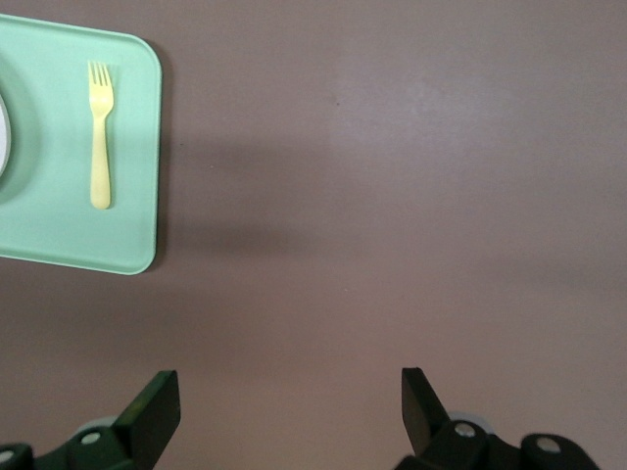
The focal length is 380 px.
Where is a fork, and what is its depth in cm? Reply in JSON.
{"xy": [99, 136], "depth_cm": 41.7}
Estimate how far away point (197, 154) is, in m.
0.42
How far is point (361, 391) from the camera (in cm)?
50.0
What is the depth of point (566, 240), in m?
0.44
